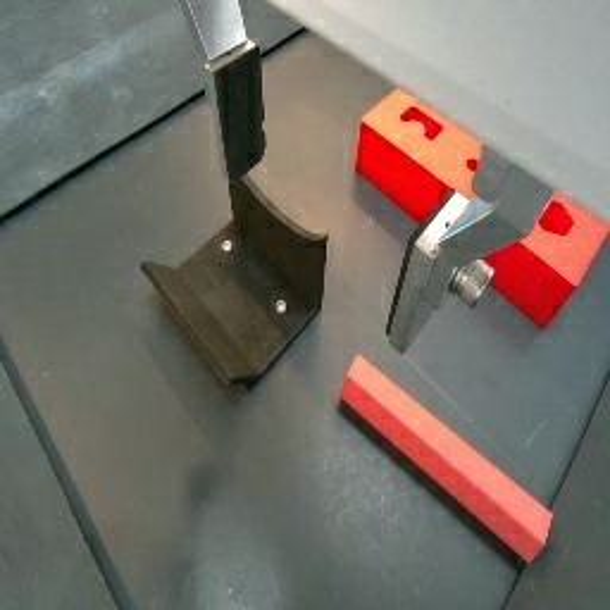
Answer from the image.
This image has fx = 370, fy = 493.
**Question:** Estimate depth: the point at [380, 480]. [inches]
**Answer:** Maybe 10.9 inches.

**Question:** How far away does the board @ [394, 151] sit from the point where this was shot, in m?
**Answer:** It's 0.375 meters away.

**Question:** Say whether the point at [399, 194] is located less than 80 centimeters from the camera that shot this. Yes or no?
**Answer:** Yes

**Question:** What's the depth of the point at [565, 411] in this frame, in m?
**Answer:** I'd estimate 0.303 meters.

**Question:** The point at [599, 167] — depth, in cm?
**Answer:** I'd say 5.8 centimeters.

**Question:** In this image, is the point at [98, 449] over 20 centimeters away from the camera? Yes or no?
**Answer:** Yes

